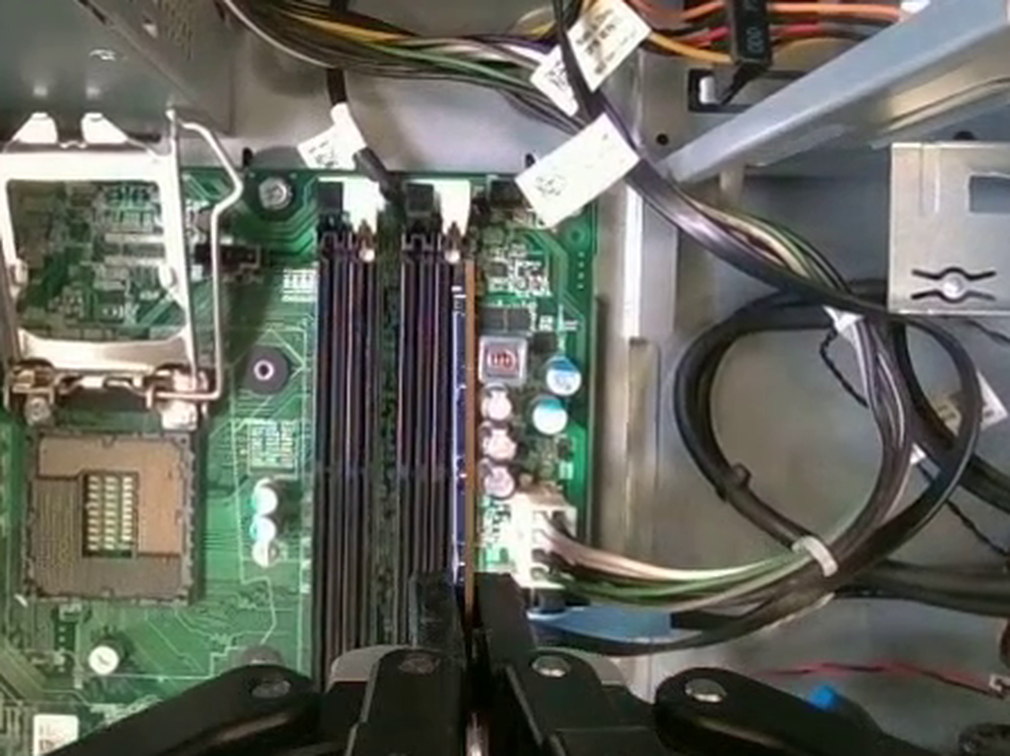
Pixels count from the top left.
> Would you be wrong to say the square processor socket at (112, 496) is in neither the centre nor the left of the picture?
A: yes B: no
A
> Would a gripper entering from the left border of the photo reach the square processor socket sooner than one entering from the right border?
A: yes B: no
A
